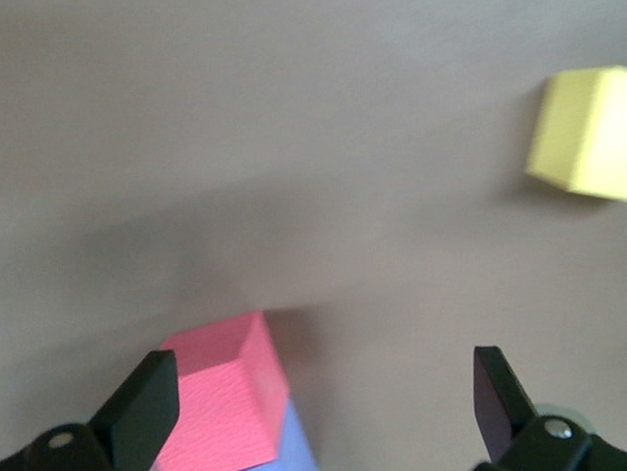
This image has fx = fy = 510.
Input: If the camera pans left, will the yellow block at (623, 133) drift toward the middle of the frame? Format: JSON
Output: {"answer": "no"}
Input: When swapping the yellow block at (623, 133) and the red block at (233, 383), which object travels toward the right of the frame: the red block at (233, 383) or the yellow block at (623, 133)? Format: JSON
Output: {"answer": "the red block"}
